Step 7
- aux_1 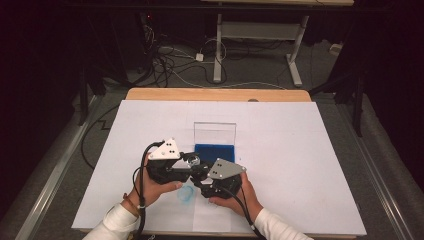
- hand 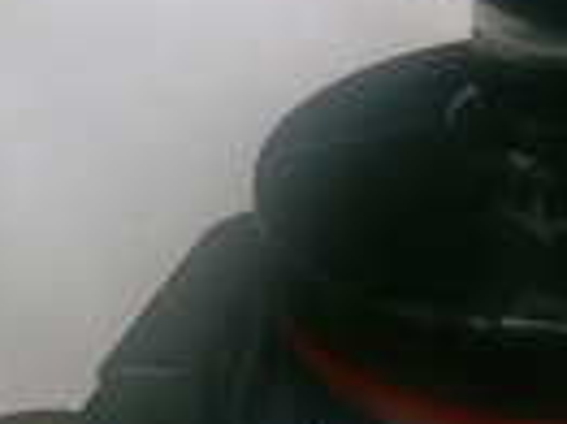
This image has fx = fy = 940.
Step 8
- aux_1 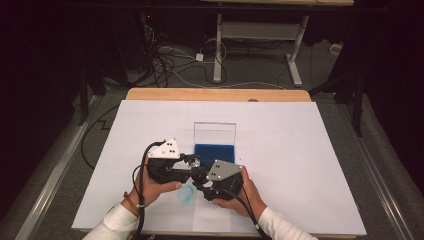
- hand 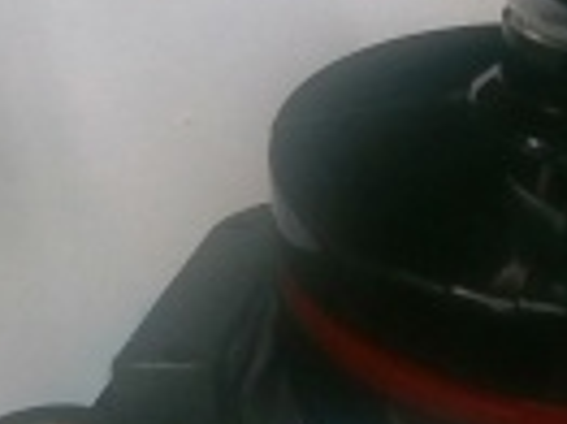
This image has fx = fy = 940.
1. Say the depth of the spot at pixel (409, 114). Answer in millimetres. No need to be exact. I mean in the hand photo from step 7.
about 86mm
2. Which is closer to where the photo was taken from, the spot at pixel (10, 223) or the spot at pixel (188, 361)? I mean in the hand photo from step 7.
the spot at pixel (188, 361)
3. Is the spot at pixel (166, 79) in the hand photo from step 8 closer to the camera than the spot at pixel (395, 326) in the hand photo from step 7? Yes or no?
no
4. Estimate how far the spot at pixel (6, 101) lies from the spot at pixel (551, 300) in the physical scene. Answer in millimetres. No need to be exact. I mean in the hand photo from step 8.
about 180mm
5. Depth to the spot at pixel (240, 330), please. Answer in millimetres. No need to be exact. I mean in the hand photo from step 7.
about 79mm
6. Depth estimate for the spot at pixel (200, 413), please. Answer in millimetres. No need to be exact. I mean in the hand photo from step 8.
about 72mm
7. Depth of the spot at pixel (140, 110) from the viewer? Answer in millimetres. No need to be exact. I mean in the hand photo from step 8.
about 223mm
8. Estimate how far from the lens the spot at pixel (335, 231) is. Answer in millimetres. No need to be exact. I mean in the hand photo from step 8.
about 76mm
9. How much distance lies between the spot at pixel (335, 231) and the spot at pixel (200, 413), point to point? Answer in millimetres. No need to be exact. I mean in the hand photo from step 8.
about 17mm
